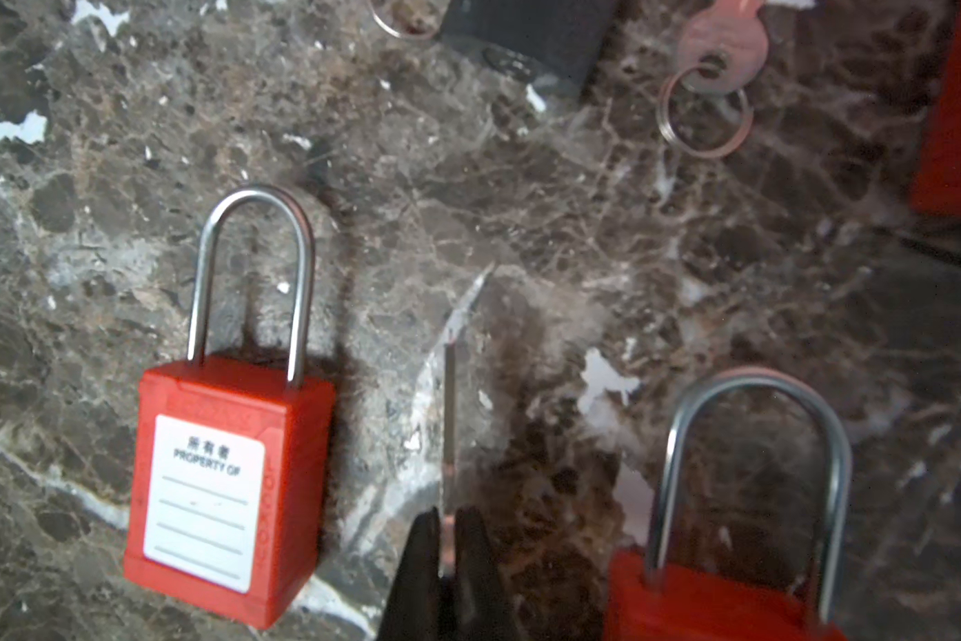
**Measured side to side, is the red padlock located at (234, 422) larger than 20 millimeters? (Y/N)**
Y

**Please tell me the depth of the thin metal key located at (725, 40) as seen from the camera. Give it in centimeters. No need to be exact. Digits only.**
9

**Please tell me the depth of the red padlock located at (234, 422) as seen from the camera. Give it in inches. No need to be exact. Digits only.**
4

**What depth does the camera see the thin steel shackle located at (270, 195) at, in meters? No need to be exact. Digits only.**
0.11

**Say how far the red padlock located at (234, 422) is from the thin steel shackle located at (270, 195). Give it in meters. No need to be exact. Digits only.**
0.05

